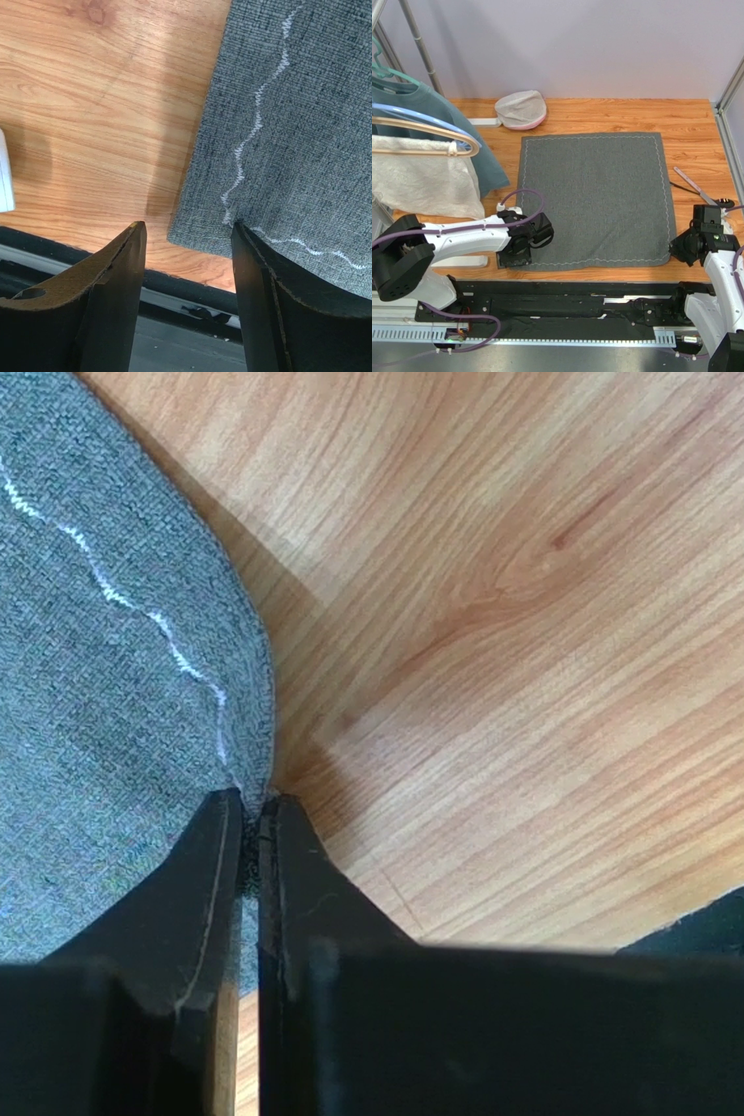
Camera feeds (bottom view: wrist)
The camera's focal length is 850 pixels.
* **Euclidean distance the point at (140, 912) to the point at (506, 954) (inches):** 2.4
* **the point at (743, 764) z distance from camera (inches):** 6.0
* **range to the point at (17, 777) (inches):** 6.9
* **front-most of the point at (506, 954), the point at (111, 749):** point at (506, 954)
